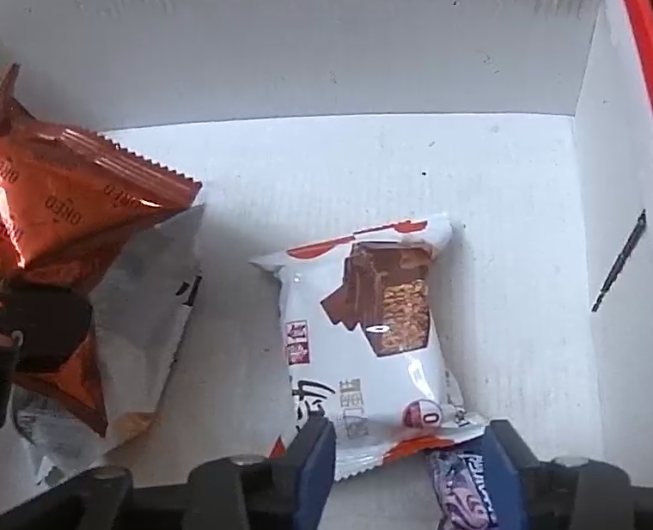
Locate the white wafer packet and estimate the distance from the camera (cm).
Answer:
[372, 319], 21.0 cm

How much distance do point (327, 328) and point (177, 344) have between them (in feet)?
0.22

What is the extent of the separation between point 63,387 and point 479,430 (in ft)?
0.43

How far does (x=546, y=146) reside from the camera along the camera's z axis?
26.5cm

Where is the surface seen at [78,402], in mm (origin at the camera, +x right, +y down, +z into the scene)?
(-77, 41, 184)

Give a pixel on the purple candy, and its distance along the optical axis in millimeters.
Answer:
(463,494), 196 millimeters

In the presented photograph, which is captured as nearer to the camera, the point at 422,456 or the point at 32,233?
the point at 32,233

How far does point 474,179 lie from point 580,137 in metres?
0.05

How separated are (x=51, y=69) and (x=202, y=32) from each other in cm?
8.0

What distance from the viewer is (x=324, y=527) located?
0.21m

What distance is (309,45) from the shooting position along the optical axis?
0.835ft

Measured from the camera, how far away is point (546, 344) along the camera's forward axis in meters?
0.23

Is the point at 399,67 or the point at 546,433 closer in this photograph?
the point at 546,433

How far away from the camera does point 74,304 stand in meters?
0.18

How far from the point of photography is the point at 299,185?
0.28m

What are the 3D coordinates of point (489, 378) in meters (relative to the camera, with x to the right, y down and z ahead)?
(0.058, 0.041, 0.224)

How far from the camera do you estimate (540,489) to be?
9.2 centimetres

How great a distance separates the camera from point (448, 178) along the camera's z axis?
0.27 m

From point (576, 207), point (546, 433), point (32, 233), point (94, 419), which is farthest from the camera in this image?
point (576, 207)
